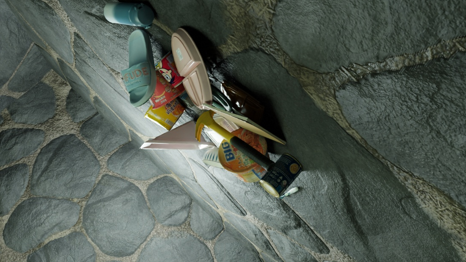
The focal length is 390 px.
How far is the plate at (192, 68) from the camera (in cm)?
104.0
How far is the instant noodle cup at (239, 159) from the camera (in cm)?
117.7
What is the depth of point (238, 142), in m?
1.12
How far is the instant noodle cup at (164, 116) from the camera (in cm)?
148.4
